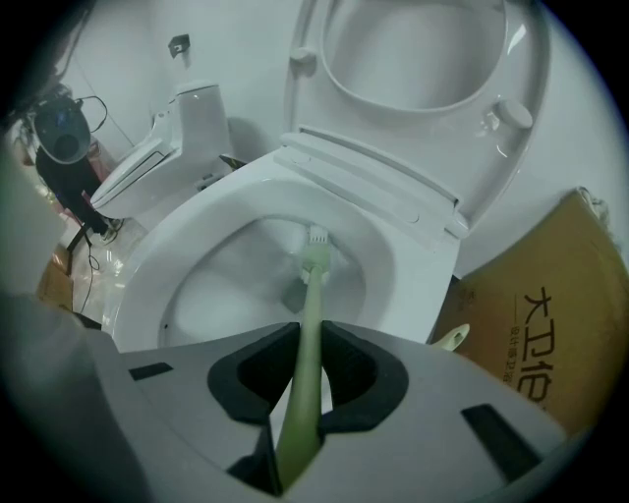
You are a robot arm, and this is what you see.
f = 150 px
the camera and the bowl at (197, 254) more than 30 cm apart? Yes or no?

no

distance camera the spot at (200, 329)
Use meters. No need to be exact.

It's about 0.23 m away.

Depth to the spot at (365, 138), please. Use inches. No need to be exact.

I'd say 8 in.

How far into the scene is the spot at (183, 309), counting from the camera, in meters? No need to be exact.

Close to 0.22 m.

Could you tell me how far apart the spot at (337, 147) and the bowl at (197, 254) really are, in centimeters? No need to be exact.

Somewhere around 30 cm.

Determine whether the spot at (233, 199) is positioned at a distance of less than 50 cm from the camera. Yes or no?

yes

